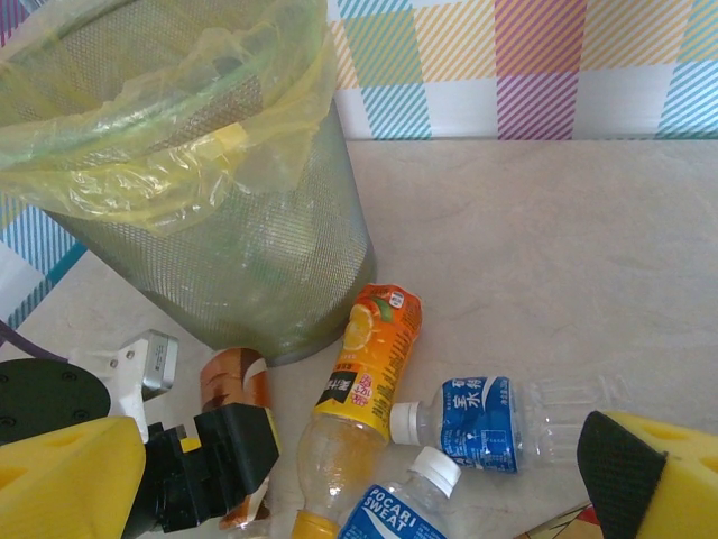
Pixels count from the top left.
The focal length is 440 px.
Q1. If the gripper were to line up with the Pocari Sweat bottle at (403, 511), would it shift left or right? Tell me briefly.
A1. For the Pocari Sweat bottle at (403, 511), it's right.

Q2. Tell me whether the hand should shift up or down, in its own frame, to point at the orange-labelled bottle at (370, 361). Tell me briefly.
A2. You'd move down.

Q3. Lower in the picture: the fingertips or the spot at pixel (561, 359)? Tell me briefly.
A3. In the picture, the fingertips appear lower than the spot at pixel (561, 359).

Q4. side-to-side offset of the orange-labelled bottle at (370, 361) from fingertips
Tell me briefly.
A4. Maybe 1.1 cm to the right.

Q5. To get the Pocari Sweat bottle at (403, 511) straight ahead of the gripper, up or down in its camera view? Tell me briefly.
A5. In the picture, down.

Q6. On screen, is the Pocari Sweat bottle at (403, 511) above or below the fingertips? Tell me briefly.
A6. In the 2D image, the Pocari Sweat bottle at (403, 511) is below the fingertips.

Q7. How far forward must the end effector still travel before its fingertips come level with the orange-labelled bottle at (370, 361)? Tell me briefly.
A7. 20.9 cm ahead.

